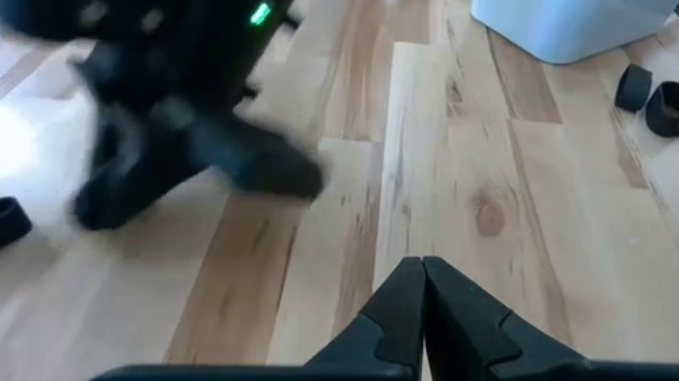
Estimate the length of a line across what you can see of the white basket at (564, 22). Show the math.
Real size ≈ 19.2 cm
Opposite edges: (472, 9), (672, 9)
Size in pixels = 672 − 472 = 200 px
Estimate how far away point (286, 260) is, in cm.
22.8
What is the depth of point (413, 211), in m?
0.26
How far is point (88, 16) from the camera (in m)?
0.15
